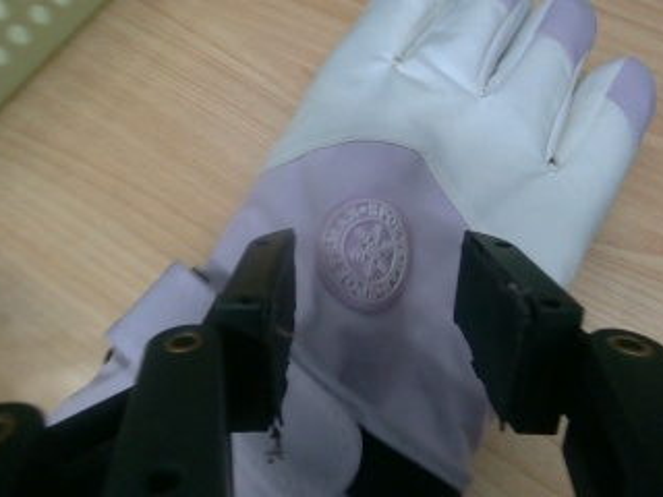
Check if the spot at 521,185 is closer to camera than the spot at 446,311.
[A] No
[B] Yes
A

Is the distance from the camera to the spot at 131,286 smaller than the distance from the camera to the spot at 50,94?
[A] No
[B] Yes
B

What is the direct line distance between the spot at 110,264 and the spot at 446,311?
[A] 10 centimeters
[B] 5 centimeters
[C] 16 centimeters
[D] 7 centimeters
C

